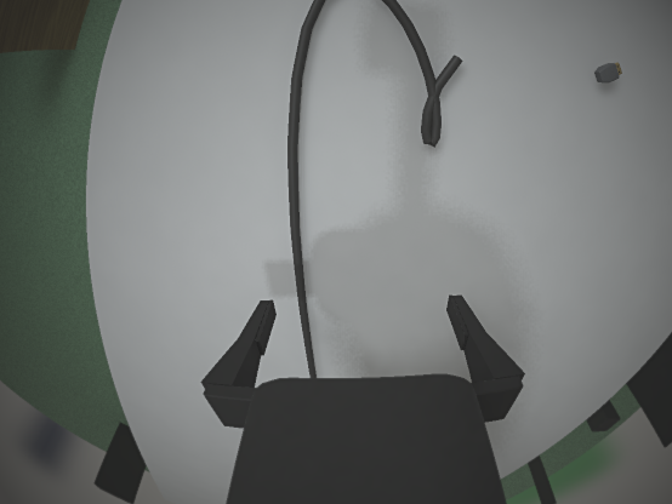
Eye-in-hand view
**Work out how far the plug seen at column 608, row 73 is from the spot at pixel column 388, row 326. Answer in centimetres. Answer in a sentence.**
The plug seen at column 608, row 73 and the spot at pixel column 388, row 326 sit about 23.2 cm from each other.

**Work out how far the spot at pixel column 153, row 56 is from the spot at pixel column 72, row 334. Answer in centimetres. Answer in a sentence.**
The spot at pixel column 153, row 56 and the spot at pixel column 72, row 334 sit about 230.5 cm from each other.

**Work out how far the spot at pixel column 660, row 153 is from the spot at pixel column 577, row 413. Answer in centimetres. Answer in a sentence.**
The spot at pixel column 660, row 153 and the spot at pixel column 577, row 413 sit about 37.4 cm from each other.

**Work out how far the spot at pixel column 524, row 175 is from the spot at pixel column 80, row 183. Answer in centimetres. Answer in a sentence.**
The spot at pixel column 524, row 175 and the spot at pixel column 80, row 183 sit about 155.0 cm from each other.

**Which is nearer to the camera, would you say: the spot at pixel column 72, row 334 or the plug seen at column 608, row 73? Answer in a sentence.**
Depth-wise, of the spot at pixel column 72, row 334 and the plug seen at column 608, row 73, the nearer is the plug seen at column 608, row 73.

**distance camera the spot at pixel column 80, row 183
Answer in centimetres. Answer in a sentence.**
The camera sees the spot at pixel column 80, row 183 at a depth of 100.9 cm.

